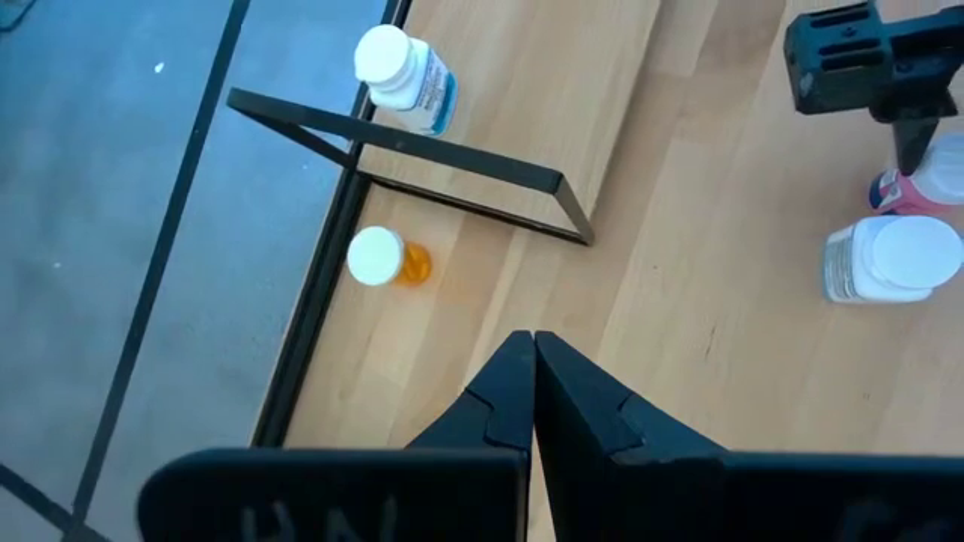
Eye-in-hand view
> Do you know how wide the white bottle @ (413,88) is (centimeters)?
Probably around 5.0 centimeters.
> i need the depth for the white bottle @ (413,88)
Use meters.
Somewhere near 0.320 meters.
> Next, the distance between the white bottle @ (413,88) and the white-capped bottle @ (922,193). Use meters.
Straight line: 0.307 meters.
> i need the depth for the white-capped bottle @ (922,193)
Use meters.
0.270 meters from the camera.
